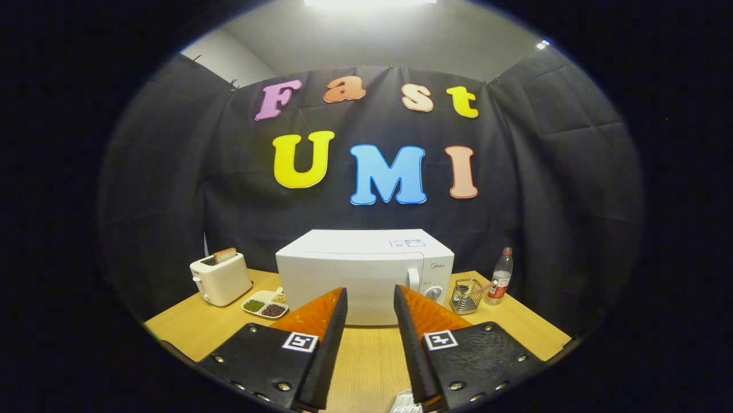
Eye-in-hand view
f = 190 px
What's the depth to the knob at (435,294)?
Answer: About 34.6 cm
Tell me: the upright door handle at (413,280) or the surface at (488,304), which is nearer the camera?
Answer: The upright door handle at (413,280)
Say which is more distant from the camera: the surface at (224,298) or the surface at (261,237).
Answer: The surface at (261,237)
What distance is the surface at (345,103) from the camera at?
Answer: About 78.7 cm
